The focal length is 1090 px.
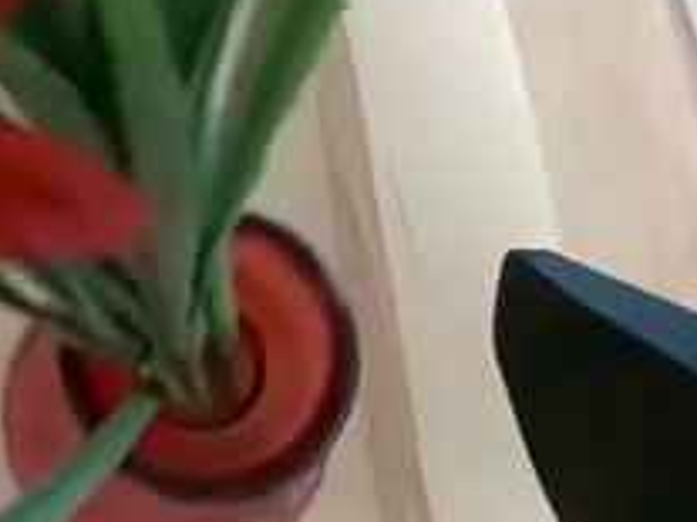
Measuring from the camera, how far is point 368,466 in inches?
10.41

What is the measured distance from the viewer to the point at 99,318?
134mm

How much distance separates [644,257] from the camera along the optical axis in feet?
0.962

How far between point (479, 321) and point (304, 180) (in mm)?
53

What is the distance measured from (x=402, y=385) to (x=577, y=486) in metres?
0.167

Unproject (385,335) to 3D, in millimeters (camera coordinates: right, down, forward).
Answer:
(7, 17, 272)

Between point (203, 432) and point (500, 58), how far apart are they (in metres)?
0.170

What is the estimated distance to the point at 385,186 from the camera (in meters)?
0.281

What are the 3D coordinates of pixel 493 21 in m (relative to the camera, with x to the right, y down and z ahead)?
(0.037, -0.064, 0.299)

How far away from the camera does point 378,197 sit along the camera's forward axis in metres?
0.280

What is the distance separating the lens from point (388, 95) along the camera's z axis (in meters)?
0.287

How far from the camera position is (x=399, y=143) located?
0.285m

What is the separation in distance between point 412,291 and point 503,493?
4.9 cm

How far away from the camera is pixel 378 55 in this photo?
0.950ft

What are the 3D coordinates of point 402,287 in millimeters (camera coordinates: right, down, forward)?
(12, 6, 276)

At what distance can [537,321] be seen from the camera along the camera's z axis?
0.355 feet
